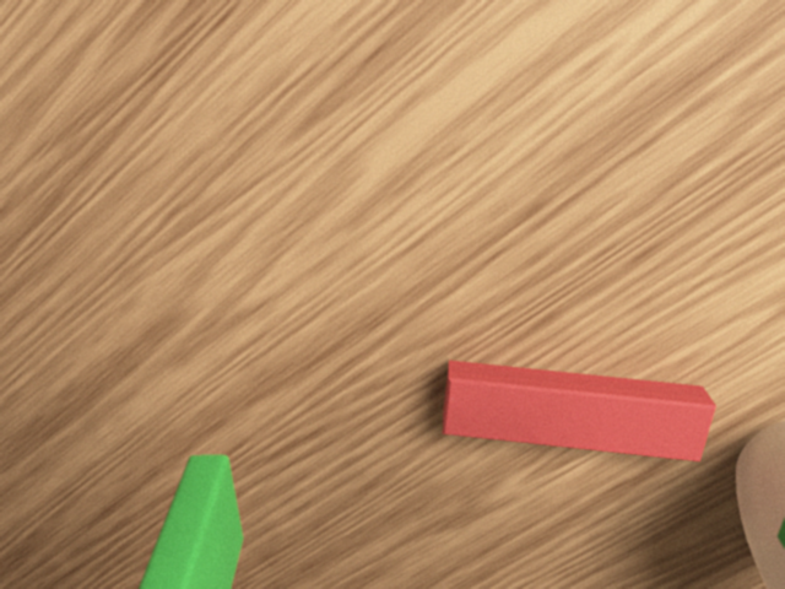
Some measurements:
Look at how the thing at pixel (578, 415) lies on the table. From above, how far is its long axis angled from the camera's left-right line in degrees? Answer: 4°
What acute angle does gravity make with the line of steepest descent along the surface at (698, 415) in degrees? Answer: 90°
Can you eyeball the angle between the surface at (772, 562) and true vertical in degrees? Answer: 2°
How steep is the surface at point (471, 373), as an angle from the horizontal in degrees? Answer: 90°
